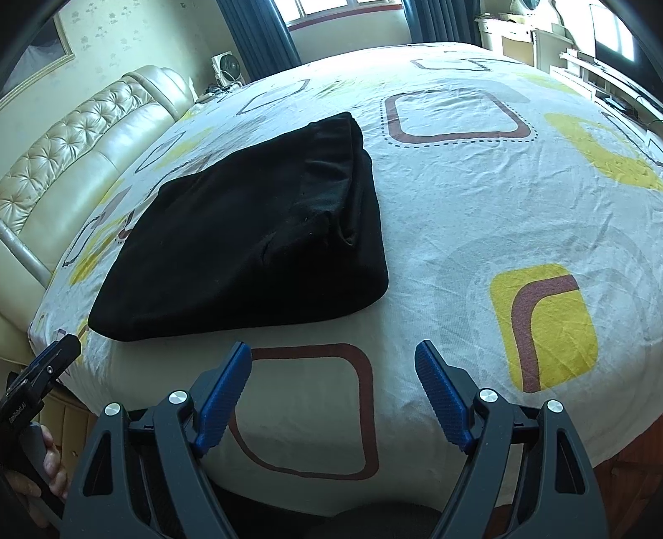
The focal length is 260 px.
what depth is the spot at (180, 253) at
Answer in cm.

The spot at (180, 253) sits about 21.0 cm away.

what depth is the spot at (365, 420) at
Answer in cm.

The spot at (365, 420) sits about 12.1 cm away.

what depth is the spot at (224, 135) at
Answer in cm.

The spot at (224, 135) sits about 54.1 cm away.

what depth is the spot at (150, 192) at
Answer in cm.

The spot at (150, 192) sits about 49.7 cm away.

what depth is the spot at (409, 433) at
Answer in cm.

The spot at (409, 433) sits about 11.1 cm away.

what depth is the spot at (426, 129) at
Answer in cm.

The spot at (426, 129) sits about 28.0 cm away.

